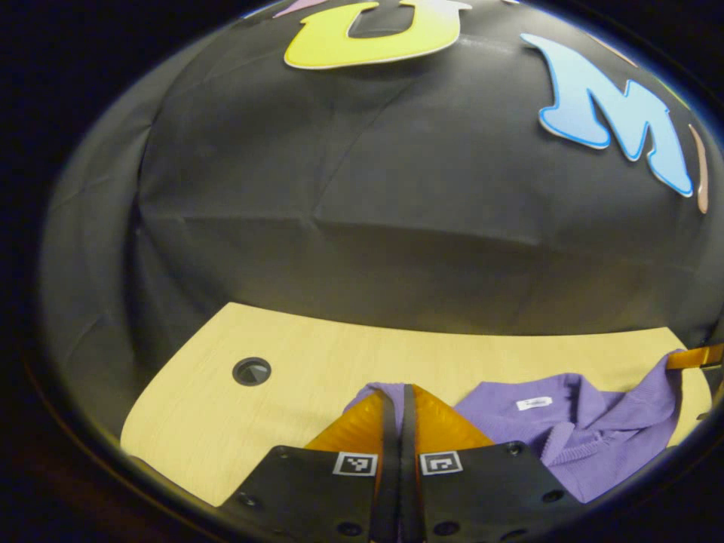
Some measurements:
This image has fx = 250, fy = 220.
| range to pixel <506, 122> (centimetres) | 23.9 |
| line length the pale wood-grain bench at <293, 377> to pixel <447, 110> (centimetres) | 48.2 |
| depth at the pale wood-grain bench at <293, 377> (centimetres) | 30.5 |
